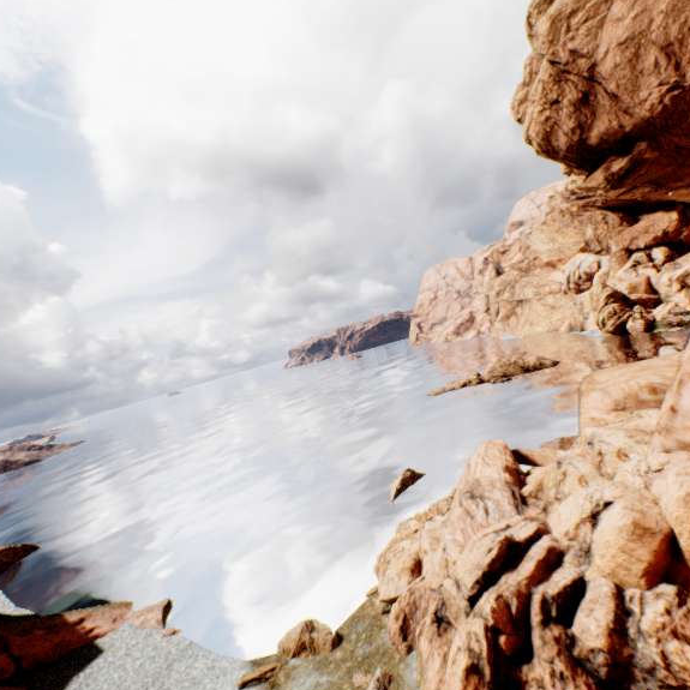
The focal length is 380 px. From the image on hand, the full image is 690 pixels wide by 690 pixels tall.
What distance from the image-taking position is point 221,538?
2712 centimetres

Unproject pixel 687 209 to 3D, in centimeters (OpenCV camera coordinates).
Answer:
(5448, -2138, 6146)

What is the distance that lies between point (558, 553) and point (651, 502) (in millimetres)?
2577

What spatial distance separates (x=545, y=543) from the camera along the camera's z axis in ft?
32.4

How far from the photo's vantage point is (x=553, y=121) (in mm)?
34842

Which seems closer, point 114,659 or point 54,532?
point 114,659

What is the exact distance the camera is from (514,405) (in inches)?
1514

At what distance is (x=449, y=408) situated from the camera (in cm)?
4384

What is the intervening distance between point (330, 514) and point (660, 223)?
69206 millimetres

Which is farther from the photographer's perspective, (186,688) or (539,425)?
(539,425)

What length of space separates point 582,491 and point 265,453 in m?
41.9

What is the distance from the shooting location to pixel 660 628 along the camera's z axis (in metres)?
7.54

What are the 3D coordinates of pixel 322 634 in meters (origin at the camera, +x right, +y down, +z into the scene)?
(-0.89, 11.40, 14.63)

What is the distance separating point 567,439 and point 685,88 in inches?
973

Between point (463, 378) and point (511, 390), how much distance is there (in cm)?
1451

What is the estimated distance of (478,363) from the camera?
223 feet

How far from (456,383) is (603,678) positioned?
46.0m

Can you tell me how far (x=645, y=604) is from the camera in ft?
26.1

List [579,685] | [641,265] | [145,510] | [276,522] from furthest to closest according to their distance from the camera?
[641,265]
[145,510]
[276,522]
[579,685]

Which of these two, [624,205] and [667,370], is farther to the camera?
[624,205]

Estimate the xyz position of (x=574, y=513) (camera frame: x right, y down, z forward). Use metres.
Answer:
(6.23, 4.59, 10.17)

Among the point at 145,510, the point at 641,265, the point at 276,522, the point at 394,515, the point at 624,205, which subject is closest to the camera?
the point at 394,515

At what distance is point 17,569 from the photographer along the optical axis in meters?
32.4
